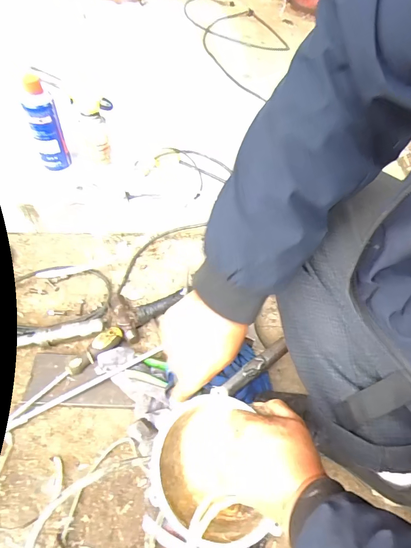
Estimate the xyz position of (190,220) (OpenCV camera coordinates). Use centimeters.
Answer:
(-3.4, -12.2, 79.7)

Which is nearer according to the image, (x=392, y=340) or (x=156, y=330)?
(x=392, y=340)

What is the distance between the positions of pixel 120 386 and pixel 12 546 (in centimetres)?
24.2

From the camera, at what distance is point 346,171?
0.283m

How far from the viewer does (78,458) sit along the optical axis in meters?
0.538

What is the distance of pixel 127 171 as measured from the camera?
31.92 inches

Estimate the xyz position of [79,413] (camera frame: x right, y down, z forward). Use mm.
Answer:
(-209, 231, 576)

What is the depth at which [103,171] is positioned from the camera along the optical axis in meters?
0.804

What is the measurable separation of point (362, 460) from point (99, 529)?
37.1 cm

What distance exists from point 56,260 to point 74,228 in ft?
0.296

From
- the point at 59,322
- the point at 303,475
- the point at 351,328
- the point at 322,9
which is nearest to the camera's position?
the point at 322,9

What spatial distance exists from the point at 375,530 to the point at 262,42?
1.666 metres

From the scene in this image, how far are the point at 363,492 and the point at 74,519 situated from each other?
1.403 feet

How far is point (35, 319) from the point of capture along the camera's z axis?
678 mm

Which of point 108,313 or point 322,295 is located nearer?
point 322,295

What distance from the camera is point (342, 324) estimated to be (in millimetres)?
417

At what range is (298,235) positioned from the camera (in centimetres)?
30.7

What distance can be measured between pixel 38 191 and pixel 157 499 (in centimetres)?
63.3

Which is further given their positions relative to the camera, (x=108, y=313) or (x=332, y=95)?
(x=108, y=313)

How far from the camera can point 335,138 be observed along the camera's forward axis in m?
0.260

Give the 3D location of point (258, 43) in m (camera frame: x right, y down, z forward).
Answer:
(0.224, -0.971, 1.465)

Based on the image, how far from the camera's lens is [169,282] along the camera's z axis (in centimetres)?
75.5

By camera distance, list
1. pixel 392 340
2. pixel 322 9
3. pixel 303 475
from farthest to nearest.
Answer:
pixel 303 475 > pixel 392 340 > pixel 322 9
